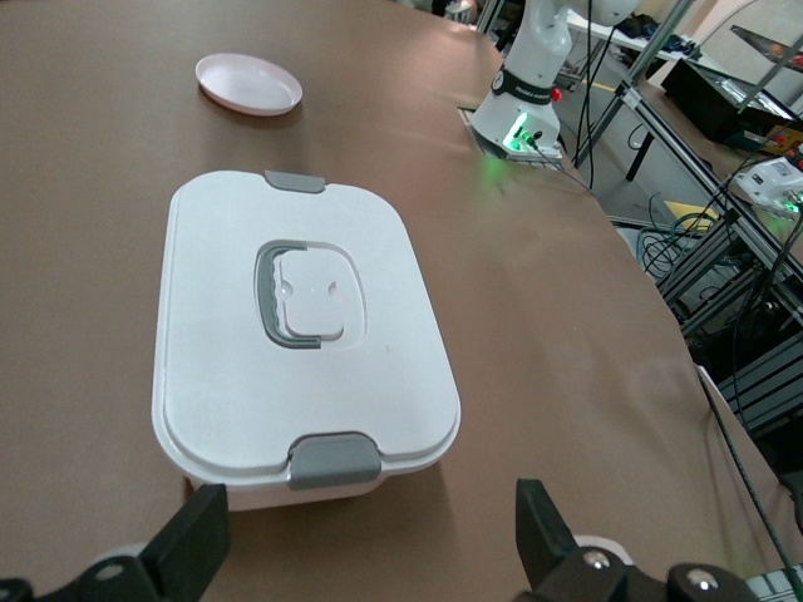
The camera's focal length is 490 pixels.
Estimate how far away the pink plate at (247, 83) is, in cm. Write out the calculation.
True size: about 18.2 cm
Edge pixels: (196, 70), (300, 99)
Apparent size = sqrt((300 - 196)^2 + (99 - 70)^2) = 108 px
Distance = focal length * true size / apparent size = 490 * 18.2 / 108 = 82.6 cm
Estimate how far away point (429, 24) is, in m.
1.486
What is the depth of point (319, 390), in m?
0.387
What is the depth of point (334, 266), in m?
0.480
